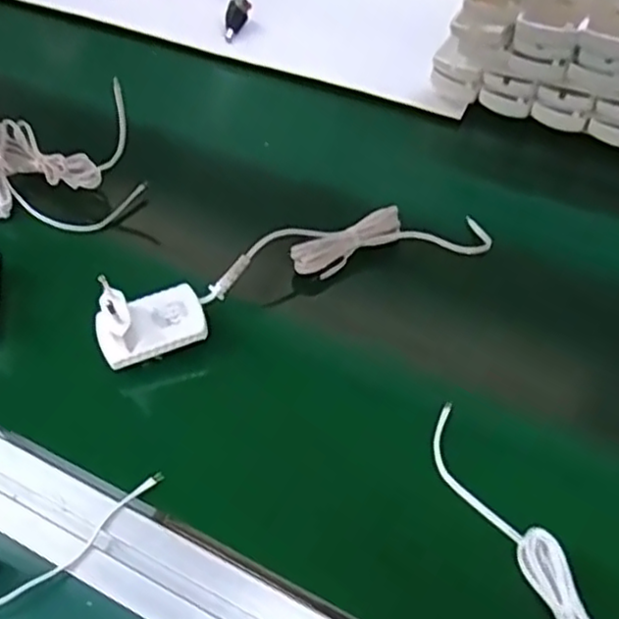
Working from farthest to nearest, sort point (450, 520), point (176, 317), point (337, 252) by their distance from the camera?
point (450, 520)
point (337, 252)
point (176, 317)

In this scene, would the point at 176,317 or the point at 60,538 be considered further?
the point at 176,317

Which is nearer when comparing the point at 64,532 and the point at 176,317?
the point at 64,532

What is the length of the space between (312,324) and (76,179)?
19.3 centimetres

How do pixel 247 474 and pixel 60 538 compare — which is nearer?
pixel 60 538

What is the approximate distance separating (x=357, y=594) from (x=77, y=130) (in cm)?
48.3

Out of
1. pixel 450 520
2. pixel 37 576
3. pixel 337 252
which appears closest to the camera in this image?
pixel 37 576

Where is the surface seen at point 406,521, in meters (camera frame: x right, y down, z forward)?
(0.070, 0.153, 0.504)

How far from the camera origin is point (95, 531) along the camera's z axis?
1.128ft

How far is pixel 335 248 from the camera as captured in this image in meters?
0.448

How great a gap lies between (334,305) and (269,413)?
8.8cm

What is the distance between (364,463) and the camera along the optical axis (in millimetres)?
505

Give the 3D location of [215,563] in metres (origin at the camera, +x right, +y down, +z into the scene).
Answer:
(-0.046, 0.123, 0.337)

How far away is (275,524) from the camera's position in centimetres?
48.3

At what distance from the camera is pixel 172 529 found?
348mm

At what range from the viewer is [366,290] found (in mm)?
501

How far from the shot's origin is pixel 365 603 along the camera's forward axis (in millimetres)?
489

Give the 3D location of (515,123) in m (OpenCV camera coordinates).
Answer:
(0.155, -0.140, 0.540)

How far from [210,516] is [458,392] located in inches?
8.05

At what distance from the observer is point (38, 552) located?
13.37 inches

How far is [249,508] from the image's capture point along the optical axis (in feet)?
1.566

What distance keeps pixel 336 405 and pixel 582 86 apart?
0.906 feet

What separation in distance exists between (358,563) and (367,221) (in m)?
0.241
